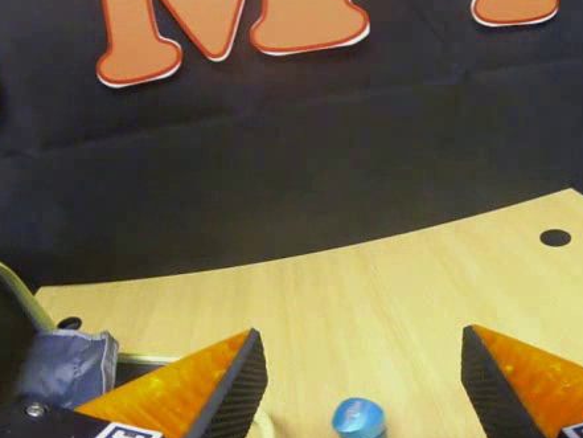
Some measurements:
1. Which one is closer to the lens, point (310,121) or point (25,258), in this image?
point (310,121)
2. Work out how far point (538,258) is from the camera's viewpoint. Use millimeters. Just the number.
559
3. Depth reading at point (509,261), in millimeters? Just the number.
574
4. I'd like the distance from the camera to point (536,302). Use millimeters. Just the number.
484
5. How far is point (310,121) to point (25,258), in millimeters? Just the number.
591
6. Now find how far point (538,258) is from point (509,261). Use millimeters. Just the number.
46
